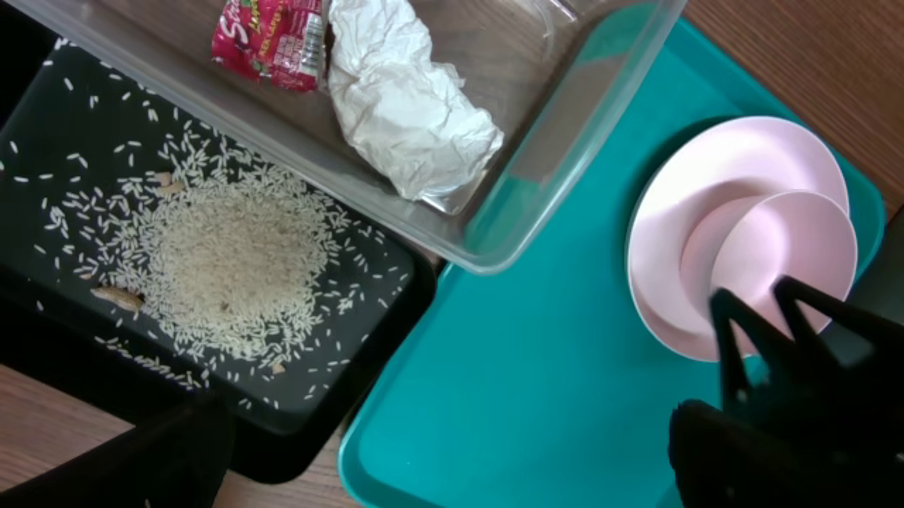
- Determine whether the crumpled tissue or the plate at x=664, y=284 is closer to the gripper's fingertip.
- The crumpled tissue is closer.
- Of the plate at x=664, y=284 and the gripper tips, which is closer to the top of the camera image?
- The plate at x=664, y=284 is nearer the top of the camera image than the gripper tips.
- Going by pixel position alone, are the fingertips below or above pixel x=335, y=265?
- The fingertips appear below pixel x=335, y=265 in the photo.
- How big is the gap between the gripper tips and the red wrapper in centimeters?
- About 24.9 centimeters from the red wrapper.
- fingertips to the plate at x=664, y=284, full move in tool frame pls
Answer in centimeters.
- It's 16.2 centimeters to the right, 10.2 centimeters down and 23.6 centimeters forward in the gripper's frame.
